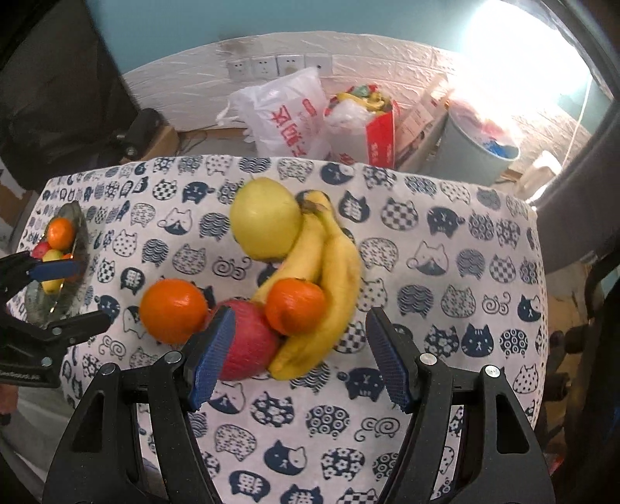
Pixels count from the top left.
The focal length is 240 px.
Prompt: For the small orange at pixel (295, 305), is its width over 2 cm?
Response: yes

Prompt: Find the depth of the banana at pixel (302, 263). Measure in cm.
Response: 21.9 cm

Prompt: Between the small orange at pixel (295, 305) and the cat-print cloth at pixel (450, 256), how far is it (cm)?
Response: 18.5 cm

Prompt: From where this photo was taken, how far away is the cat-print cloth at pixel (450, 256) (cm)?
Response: 23.0 cm

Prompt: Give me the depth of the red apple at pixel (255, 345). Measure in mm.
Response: 169 mm

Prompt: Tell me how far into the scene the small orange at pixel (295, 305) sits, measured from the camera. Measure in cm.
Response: 17.3 cm

